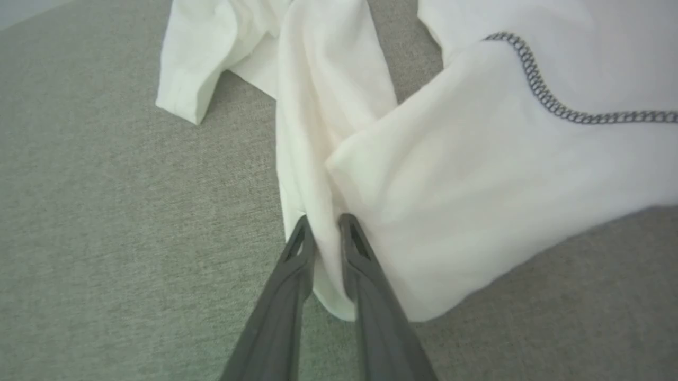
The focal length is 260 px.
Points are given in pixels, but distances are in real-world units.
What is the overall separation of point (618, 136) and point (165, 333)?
7.66 inches

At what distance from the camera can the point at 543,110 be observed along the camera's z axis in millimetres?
105

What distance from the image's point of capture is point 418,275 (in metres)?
0.093

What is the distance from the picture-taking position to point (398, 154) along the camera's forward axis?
3.93 inches

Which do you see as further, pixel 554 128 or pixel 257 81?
pixel 257 81

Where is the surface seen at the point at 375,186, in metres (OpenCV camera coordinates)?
(0.015, 0.001, 0.100)

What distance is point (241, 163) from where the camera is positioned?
0.397 feet

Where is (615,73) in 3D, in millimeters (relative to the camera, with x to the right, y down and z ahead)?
(123, -49, 107)

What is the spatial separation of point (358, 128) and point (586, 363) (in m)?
0.121

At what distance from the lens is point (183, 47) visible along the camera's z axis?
11.8cm

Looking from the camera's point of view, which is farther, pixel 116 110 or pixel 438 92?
pixel 116 110

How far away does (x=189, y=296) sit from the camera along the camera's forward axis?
0.341ft

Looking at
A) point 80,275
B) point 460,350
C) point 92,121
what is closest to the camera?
point 460,350

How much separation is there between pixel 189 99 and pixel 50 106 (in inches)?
4.58

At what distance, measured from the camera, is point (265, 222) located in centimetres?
11.0

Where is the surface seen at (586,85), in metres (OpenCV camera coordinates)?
(0.107, -0.043, 0.107)

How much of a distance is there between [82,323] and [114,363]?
0.024 m

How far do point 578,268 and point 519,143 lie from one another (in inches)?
2.08

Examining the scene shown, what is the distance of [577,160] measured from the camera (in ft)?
0.319

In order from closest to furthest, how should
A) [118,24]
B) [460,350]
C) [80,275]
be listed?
[460,350] < [80,275] < [118,24]

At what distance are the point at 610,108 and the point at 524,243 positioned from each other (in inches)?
2.81

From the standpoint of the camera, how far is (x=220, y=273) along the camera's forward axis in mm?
105

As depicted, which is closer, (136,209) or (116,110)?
(136,209)
